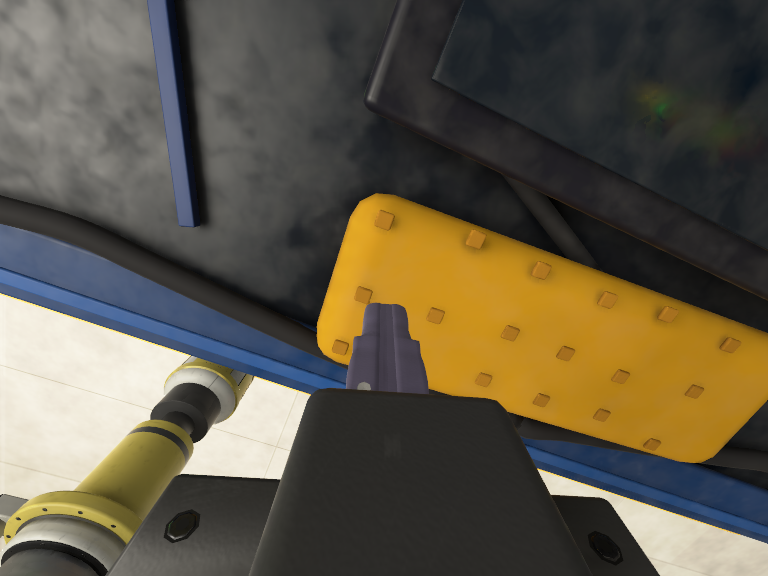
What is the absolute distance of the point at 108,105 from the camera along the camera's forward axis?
1.038 ft

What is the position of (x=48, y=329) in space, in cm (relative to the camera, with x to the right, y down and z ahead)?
(-137.1, 17.0, 126.6)

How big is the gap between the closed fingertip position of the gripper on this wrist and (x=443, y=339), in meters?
0.178

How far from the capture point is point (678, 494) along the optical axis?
0.501 m

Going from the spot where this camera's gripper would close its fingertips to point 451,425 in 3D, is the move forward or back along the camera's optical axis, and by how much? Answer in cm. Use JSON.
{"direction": "back", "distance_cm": 12.5}

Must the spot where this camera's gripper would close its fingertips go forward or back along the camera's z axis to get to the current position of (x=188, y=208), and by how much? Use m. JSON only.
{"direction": "forward", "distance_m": 0.171}

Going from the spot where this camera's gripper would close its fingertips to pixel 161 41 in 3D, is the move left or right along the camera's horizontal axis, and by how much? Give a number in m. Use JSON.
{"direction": "left", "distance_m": 0.206}

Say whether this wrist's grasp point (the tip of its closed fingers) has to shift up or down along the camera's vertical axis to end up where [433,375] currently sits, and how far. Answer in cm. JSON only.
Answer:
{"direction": "down", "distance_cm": 8.2}

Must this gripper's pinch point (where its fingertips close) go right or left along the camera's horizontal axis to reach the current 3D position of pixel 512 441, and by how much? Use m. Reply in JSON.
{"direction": "right", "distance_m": 0.017}

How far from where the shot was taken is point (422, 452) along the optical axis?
0.126 feet

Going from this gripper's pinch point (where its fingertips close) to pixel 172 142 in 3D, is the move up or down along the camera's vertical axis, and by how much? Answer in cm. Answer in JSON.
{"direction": "up", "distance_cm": 16.4}

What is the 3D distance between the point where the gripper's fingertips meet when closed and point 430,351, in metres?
0.182

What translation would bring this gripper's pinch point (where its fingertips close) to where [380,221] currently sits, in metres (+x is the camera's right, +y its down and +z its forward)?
(-0.004, -0.077, 0.116)

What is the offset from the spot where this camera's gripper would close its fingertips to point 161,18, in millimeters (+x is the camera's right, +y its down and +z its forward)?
(-202, -260, 113)

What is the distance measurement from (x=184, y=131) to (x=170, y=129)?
0.040 feet

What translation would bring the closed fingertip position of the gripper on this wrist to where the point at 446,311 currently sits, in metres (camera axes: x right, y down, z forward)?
(0.064, 0.008, 0.151)

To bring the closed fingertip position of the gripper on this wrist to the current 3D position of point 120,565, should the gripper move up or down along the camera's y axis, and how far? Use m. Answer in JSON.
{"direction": "down", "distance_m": 0.022}

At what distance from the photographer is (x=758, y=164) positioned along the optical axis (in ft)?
0.950

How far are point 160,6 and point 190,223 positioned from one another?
19.3cm
